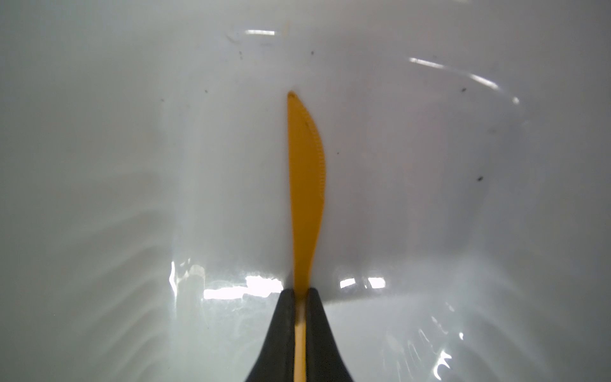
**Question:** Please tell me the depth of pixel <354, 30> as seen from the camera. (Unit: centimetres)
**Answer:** 6.7cm

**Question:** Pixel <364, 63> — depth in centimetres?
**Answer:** 7.0cm

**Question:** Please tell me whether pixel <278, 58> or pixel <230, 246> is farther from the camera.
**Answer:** pixel <230, 246>

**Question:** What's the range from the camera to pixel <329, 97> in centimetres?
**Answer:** 7.4cm

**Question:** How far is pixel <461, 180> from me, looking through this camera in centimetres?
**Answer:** 7.9cm

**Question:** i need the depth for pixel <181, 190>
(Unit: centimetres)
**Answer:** 8.3cm

